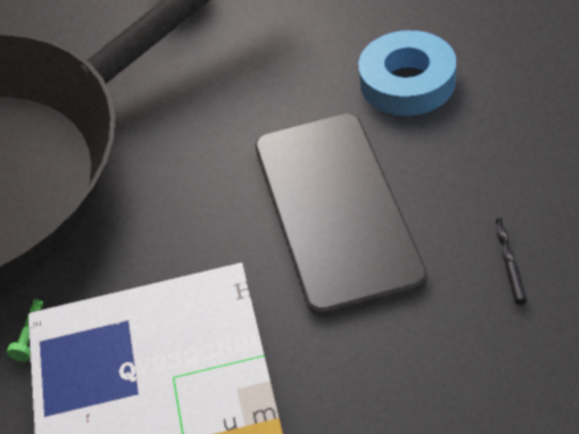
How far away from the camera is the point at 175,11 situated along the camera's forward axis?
71.5 centimetres

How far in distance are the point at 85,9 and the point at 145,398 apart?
0.39 meters

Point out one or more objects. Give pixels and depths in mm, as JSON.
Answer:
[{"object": "phone", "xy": [338, 216], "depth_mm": 637}, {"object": "bolt", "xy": [20, 347], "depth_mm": 591}]

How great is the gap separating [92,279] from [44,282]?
0.03m

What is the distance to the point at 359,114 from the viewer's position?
70.4 cm

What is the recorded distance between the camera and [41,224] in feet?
2.18

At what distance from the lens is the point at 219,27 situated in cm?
78.2

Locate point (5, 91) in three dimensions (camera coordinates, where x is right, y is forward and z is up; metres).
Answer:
(-0.214, 0.749, 0.095)

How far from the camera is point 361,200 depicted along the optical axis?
0.64 m

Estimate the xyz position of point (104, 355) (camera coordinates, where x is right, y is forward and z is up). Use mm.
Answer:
(-106, 566, -79)

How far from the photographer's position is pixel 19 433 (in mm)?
569

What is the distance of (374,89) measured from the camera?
2.273 feet

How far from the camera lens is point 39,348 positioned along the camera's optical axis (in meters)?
0.57
